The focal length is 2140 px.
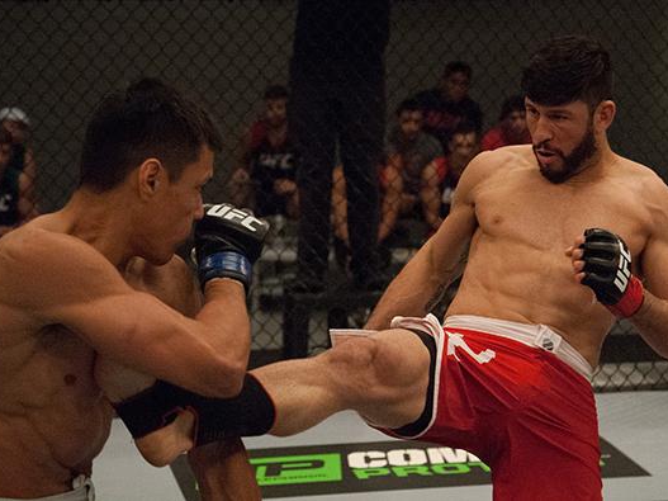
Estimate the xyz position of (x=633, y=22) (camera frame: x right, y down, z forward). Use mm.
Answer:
(1692, -1291, 12094)

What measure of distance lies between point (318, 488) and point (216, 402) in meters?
2.39

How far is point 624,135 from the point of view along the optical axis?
486 inches

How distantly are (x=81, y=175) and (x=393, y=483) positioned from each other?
2799 mm

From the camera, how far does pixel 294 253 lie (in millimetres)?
10086

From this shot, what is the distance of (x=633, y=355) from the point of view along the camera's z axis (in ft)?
28.1

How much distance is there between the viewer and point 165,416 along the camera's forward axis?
3.49m

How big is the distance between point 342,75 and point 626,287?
3.51 meters

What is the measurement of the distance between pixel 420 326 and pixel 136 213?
123 cm

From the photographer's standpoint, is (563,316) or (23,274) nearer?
(23,274)

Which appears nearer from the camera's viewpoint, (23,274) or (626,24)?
(23,274)

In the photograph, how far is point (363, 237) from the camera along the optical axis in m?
7.76

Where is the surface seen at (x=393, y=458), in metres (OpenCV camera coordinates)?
(0.18, 0.62, 6.36)

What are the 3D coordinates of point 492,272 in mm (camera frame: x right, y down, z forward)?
(347, 47, 4683)

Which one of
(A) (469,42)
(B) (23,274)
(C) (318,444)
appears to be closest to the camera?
(B) (23,274)

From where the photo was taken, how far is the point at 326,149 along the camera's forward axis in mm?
7584

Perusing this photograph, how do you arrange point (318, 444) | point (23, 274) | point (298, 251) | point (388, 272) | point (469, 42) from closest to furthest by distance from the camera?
point (23, 274) → point (318, 444) → point (298, 251) → point (388, 272) → point (469, 42)

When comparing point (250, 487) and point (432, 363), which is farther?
point (432, 363)

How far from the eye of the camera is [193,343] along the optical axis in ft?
10.5

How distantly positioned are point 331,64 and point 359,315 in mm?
1135

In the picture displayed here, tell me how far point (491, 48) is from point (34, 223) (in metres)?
9.29

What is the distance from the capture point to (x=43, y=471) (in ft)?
11.2

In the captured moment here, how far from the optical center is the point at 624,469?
6218 mm
